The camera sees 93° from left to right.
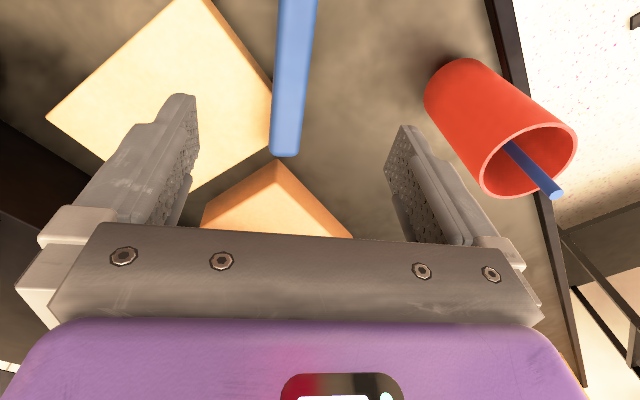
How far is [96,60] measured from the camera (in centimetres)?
27.5

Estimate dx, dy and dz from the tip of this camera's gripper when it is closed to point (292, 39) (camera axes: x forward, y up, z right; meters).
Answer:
(0.091, 0.096, -0.012)

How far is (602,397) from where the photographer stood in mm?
1676

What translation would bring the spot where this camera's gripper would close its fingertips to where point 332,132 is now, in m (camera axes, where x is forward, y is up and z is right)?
(0.191, 0.044, 0.024)

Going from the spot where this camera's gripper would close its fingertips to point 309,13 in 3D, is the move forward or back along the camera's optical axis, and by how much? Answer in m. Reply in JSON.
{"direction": "forward", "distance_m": 0.085}

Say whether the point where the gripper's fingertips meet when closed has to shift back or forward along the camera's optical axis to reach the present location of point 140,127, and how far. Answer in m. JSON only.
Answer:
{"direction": "back", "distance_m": 0.044}

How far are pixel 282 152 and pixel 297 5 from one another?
121mm

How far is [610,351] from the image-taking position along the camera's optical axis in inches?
69.43

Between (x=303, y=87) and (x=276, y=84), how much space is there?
23 millimetres

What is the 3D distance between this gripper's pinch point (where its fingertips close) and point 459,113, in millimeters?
169

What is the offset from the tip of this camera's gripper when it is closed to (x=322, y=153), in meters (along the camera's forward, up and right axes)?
(0.209, 0.024, 0.013)

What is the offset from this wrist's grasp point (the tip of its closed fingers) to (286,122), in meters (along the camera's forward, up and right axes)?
(0.127, 0.039, -0.021)

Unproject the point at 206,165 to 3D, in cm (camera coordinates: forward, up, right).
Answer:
(32.9, 3.7, -12.3)

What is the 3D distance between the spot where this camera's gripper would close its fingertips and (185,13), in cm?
16.9

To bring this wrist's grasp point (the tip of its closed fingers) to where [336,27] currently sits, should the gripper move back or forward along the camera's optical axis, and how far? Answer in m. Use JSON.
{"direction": "forward", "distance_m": 0.121}

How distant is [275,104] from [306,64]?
0.140ft

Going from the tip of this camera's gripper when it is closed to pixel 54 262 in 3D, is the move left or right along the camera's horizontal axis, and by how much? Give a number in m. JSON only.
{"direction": "left", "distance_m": 0.047}

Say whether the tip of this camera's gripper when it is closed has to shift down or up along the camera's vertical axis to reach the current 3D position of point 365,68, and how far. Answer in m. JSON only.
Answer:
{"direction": "up", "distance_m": 0.097}

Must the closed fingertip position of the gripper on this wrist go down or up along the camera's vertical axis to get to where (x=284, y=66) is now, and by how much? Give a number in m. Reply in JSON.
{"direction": "up", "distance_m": 0.079}

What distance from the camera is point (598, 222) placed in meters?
1.463
